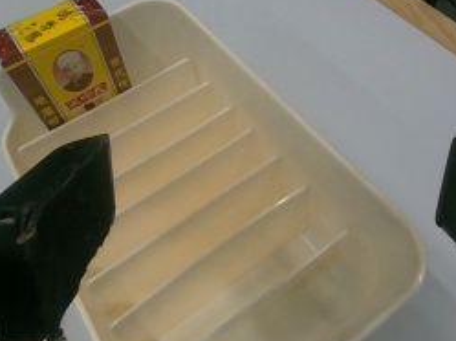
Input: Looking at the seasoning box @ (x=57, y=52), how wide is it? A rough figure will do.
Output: 6 cm or so.
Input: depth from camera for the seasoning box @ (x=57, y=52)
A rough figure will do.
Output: Roughly 21 cm.
